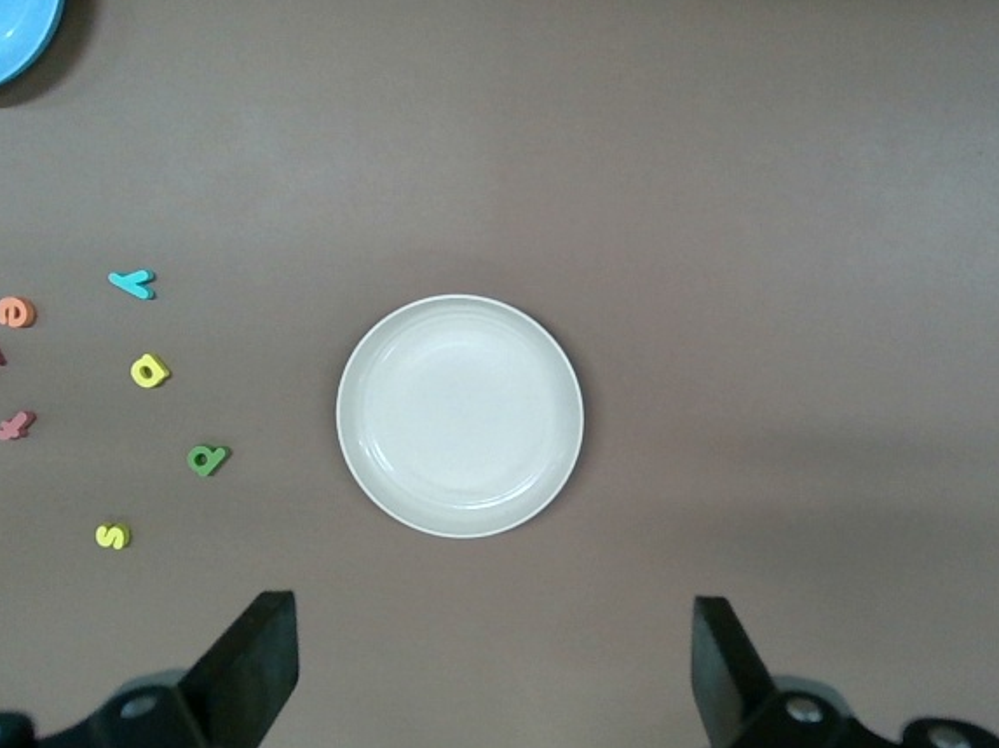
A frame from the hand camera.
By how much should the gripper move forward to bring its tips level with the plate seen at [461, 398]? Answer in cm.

39.7 cm.

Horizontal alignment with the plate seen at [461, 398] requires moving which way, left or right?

Left, judging by the image.

